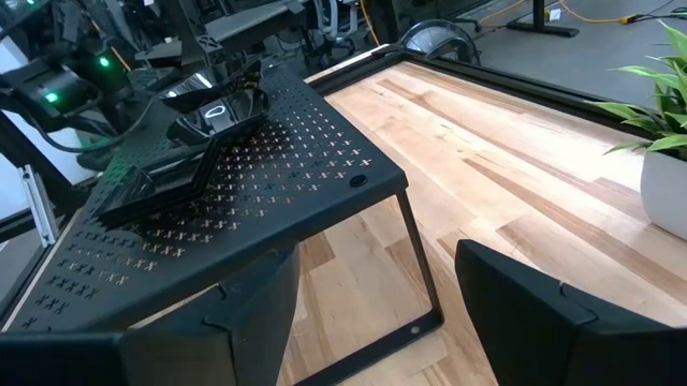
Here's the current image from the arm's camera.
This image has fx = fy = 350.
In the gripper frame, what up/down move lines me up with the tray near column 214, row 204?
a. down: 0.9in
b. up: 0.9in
a
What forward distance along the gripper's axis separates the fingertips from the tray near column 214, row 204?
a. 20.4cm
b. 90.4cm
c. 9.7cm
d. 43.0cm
c
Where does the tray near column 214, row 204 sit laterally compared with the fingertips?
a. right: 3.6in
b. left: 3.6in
b
